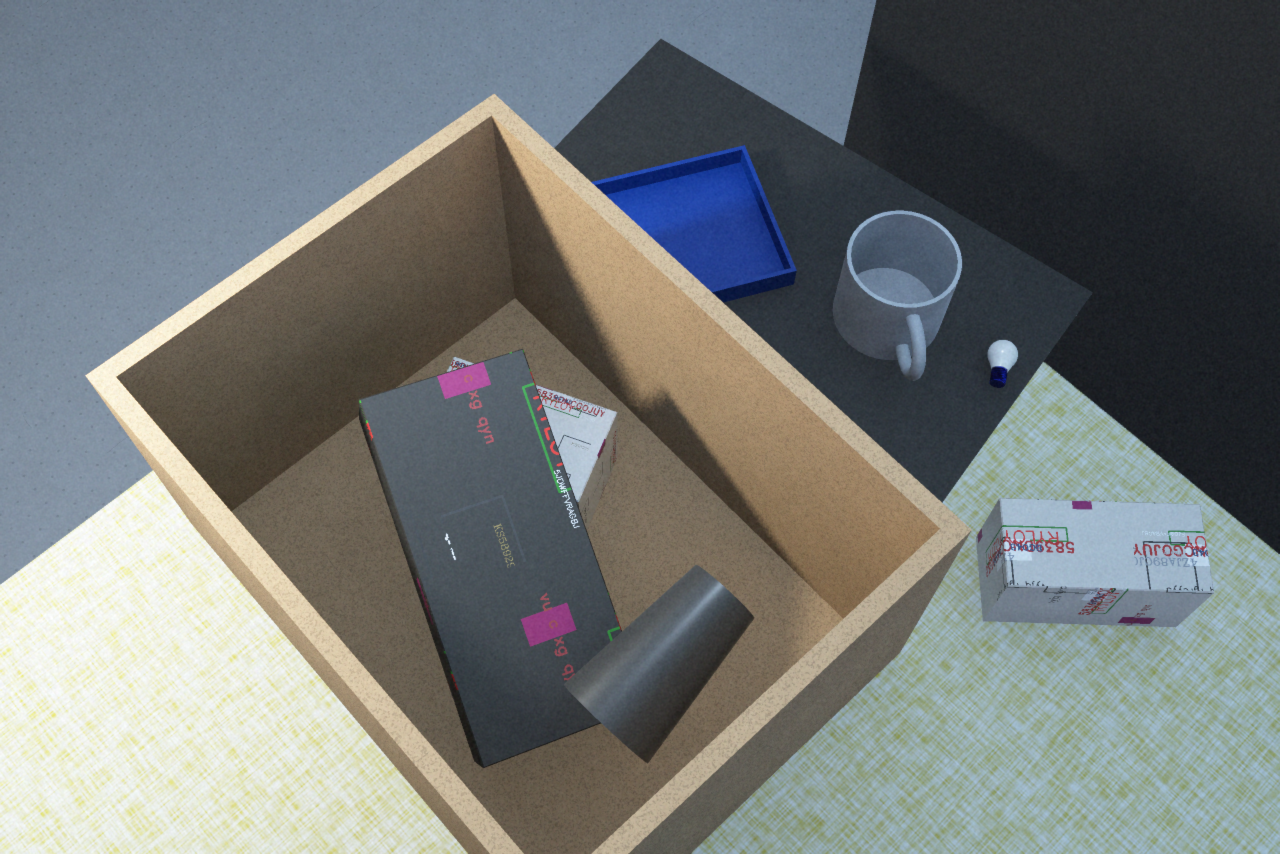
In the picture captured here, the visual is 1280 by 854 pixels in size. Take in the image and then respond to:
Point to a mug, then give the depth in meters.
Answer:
(898, 274), 1.089 meters

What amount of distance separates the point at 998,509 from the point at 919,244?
225 mm

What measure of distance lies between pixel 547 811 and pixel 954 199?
34.05 inches

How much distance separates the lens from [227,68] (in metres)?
1.99

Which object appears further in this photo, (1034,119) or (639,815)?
(1034,119)

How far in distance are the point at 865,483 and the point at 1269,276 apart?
0.62 metres

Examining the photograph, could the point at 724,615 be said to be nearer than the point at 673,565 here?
Yes

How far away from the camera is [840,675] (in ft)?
2.62

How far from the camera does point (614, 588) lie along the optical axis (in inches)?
38.35

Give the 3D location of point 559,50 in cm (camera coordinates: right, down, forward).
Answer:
(-11.5, -53.6, 201.3)

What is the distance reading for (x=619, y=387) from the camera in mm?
1021

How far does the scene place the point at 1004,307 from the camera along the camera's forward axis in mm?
1082

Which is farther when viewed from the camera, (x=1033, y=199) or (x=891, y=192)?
(x=1033, y=199)

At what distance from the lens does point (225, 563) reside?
0.97 meters

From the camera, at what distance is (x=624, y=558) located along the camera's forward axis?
98.4 centimetres

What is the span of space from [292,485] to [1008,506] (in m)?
0.49

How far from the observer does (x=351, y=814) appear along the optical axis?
908 millimetres

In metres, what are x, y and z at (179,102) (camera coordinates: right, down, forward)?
(-0.640, -0.451, 1.964)
